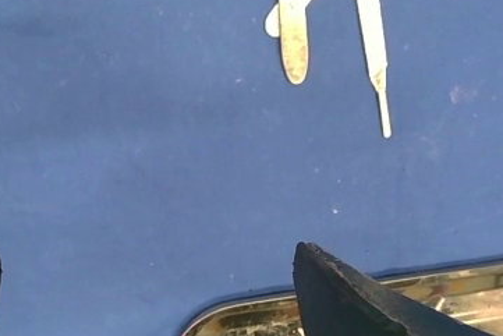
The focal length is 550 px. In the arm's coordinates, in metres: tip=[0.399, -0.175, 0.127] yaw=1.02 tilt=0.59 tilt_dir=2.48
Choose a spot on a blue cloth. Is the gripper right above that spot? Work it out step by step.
Blue cloth: at (89, 115)
Where the gripper would land: (139, 156)
Error right in the image ≈ -0.022 m
Error up in the image ≈ 0.018 m
Image right, in the arm's axes = (cos(yaw), sin(yaw)) = (cos(1.02), sin(1.02)) = (0.523, 0.852)
Image up, in the arm's axes = (-sin(yaw), cos(yaw)) = (-0.852, 0.523)
Move = error right · image right + error up · image up = -0.022 · (0.523, 0.852) + 0.018 · (-0.852, 0.523) = (-0.027, -0.009) m
Target = tip + move = (0.399, -0.175) + (-0.027, -0.009) = (0.372, -0.184) m
Length of the move = √((-0.027)² + (-0.009)²) = 0.028 m
Lined up (within 0.02 m)? 0.028 ≥ 0.02, so no
